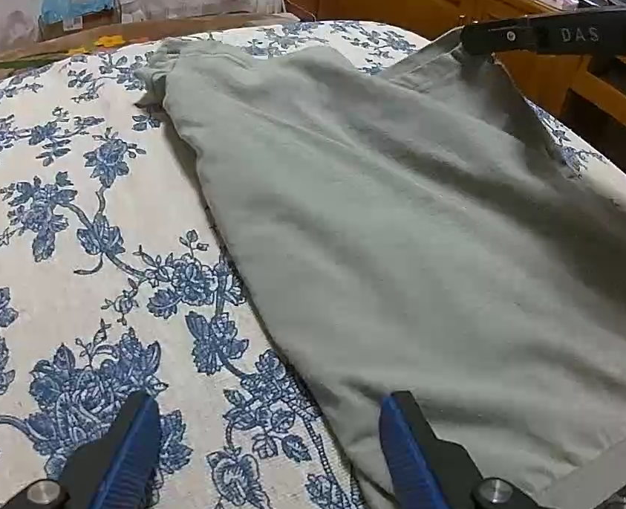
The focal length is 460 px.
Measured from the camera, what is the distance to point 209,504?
4.08 inches

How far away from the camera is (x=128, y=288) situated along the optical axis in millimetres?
150

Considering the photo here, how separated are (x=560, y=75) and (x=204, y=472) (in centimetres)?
133.2

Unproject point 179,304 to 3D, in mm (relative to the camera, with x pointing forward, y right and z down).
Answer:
(148, -45, 17)

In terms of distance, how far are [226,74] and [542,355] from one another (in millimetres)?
210

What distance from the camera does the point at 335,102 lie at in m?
0.231

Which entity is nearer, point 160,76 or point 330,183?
point 330,183

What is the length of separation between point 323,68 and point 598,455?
22.8 centimetres

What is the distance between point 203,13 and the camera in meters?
1.838

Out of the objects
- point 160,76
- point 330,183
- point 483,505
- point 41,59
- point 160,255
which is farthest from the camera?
point 41,59

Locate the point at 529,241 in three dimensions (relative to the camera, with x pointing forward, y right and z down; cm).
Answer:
(18.2, 9.3, -0.7)

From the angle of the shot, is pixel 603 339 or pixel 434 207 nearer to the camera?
pixel 603 339

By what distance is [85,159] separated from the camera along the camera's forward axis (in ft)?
0.659

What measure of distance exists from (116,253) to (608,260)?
21.2cm

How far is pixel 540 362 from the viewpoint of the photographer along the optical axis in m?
0.138

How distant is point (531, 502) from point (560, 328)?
96 millimetres

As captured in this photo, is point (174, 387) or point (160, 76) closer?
point (174, 387)

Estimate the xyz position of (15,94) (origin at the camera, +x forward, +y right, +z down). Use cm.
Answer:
(24.9, -19.9, -11.3)

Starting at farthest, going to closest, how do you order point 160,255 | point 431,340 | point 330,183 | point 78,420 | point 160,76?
point 160,76
point 330,183
point 160,255
point 431,340
point 78,420

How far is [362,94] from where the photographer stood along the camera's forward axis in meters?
0.231

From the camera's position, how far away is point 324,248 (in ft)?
0.527

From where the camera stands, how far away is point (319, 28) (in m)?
0.376

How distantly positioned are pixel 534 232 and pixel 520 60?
4.090ft
